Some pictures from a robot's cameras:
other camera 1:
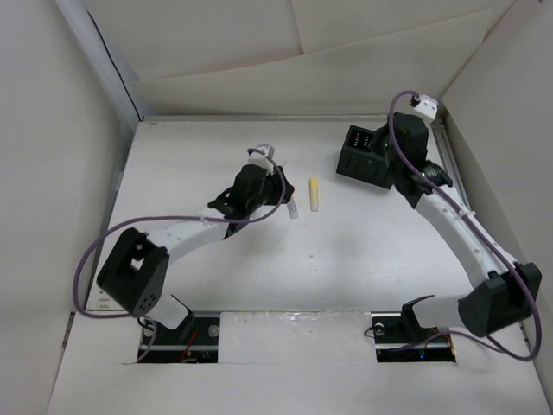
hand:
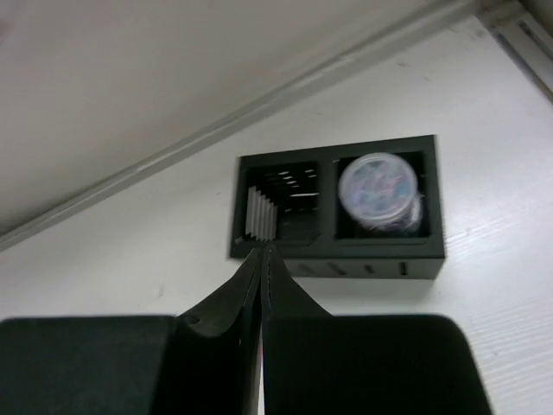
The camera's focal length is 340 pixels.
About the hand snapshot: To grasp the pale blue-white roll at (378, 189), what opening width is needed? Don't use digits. six centimetres
